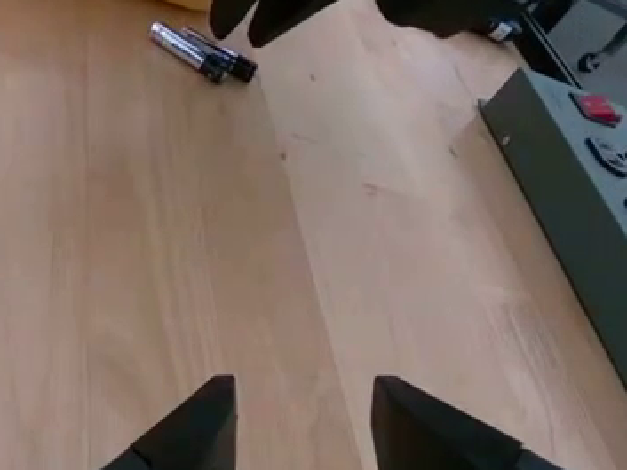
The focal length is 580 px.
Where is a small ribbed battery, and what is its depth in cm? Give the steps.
Location: (201, 61)
Edge pixels: (151, 26), (225, 75)
Size in pixels = √((225 − 151)² + (75 − 26)²) = 89 px
Real size ≈ 4.5 cm
Depth = focal length × real size / size in pixels = 580 × 4.5 / 89 = 29.3 cm
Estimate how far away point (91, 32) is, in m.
0.274
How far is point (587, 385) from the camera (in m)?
0.283
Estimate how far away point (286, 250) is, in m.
0.246
